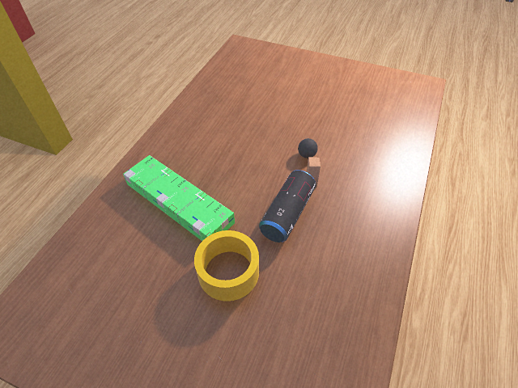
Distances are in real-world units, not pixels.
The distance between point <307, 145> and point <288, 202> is 16.0 centimeters.
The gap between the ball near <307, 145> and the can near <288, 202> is 6.7 centimeters.
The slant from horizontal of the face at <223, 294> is 90 degrees.
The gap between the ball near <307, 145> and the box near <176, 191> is 20.0 centimeters.
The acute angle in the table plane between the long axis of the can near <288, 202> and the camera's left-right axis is 63 degrees.
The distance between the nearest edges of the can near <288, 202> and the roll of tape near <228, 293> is 3.5 centimeters.
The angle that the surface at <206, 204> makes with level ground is 0 degrees.
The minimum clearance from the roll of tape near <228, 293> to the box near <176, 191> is 0.9 centimeters.
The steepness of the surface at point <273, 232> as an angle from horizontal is 90 degrees.
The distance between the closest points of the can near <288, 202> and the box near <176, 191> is 4.9 centimeters.
